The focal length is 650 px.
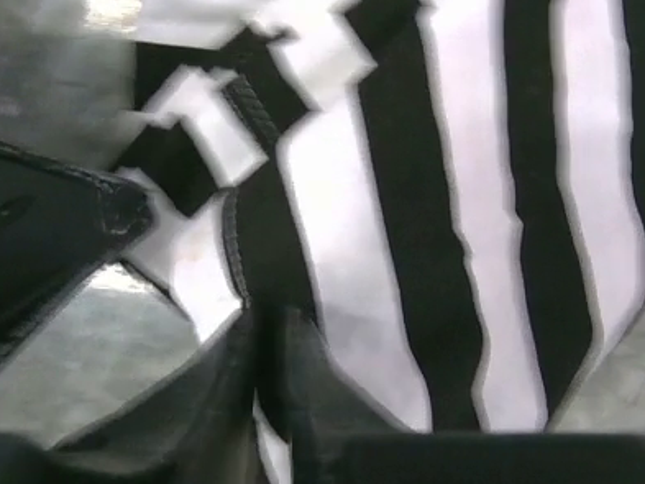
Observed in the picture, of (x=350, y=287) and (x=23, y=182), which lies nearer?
(x=23, y=182)

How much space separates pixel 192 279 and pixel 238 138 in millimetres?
42

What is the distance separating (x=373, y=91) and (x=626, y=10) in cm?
7.4

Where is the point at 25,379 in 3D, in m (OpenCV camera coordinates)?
(-0.099, 0.046, 0.210)

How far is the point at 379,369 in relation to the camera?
0.178 m

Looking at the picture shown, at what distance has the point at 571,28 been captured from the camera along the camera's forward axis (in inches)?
6.98

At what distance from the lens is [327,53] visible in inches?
6.78

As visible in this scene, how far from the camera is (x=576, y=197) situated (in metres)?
0.186

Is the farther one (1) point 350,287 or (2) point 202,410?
(1) point 350,287

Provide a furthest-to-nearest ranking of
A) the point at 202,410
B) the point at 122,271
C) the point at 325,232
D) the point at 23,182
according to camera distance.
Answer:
1. the point at 122,271
2. the point at 325,232
3. the point at 23,182
4. the point at 202,410

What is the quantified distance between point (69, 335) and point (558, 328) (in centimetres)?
15.3

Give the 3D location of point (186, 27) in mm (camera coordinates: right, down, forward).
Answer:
(-39, -62, 184)

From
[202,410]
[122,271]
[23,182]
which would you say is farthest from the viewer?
[122,271]

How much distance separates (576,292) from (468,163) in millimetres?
52

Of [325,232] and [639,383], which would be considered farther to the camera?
[639,383]

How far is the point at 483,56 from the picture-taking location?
6.84 inches

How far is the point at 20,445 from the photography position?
0.034 meters

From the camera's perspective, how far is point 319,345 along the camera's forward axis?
12.0 centimetres

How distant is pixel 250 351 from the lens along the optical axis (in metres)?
0.129

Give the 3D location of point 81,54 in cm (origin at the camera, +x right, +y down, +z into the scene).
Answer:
(-7.2, -5.6, 18.9)

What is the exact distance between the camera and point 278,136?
0.173 meters

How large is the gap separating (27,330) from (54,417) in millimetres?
95

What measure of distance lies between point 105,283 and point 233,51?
3.29 inches
